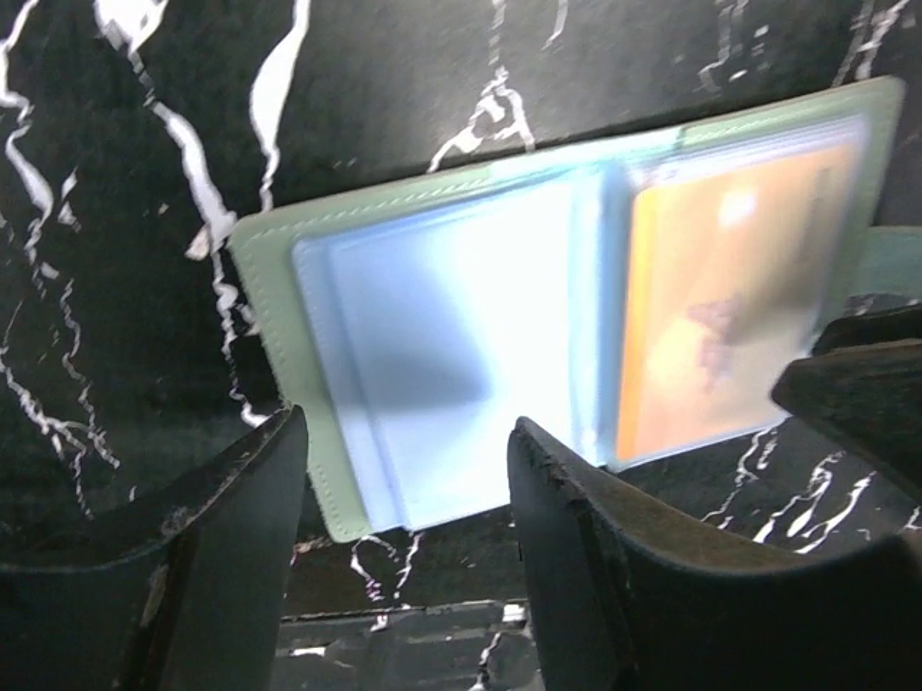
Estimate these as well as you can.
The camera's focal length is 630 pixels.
Next: overall length of the sage-green bifold card holder at column 591, row 287. [centimetres] Roughly is fine. Leave out the unit.
16
Next, the distance between the sage-green bifold card holder at column 591, row 287 and the orange-tan credit card at column 735, row 229. [centimetres] Roughly is fine. Leave out the unit.
4
If I'm looking through this camera, how far away is the sage-green bifold card holder at column 591, row 287? [centimetres] Roughly is fine. Leave out the unit.
15
